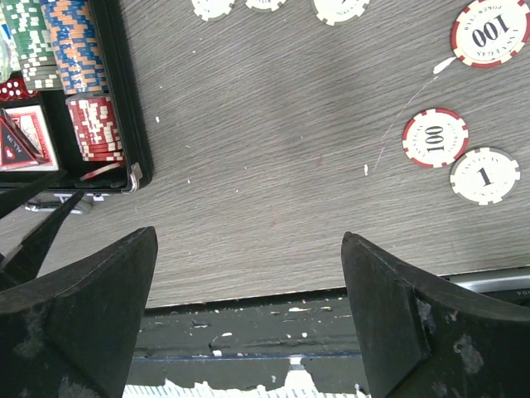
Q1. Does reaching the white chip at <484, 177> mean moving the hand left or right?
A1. Right for the white chip at <484, 177>.

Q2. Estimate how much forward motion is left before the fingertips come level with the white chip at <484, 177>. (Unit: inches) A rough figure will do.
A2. The white chip at <484, 177>: 3 inches.

